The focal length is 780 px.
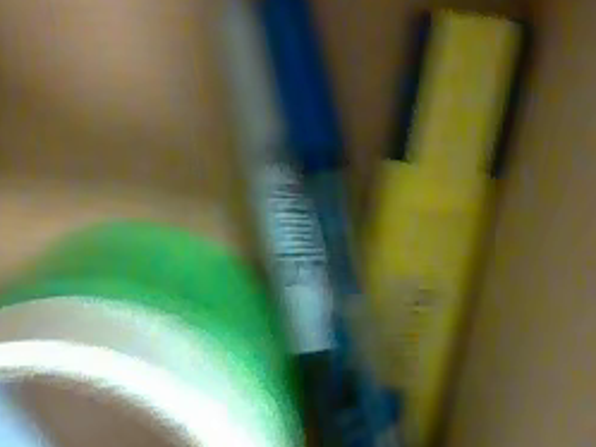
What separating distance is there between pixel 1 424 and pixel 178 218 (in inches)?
2.98

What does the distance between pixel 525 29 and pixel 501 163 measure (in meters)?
0.030

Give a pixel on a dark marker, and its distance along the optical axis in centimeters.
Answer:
(290, 256), 18.8 centimeters

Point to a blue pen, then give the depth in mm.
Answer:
(300, 53), 186 mm

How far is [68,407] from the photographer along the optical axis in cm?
21.6

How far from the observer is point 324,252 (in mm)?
187

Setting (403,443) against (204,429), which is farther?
(403,443)

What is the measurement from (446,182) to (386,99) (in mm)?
26

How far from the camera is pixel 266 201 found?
0.190 m

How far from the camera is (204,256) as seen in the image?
0.201 m

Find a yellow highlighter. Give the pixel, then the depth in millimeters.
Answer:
(429, 233), 187 millimeters

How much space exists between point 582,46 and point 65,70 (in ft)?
0.385

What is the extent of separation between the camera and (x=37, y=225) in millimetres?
204

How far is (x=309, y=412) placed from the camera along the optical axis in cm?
19.7

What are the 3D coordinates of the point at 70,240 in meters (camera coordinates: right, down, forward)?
(-0.062, 0.005, 0.205)

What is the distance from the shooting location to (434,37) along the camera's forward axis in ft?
0.591

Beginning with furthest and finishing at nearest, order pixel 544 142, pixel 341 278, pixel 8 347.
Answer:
1. pixel 341 278
2. pixel 544 142
3. pixel 8 347

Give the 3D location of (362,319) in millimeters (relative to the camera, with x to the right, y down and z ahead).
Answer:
(15, 23, 189)

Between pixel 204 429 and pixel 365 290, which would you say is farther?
pixel 365 290

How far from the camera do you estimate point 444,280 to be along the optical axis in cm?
19.0
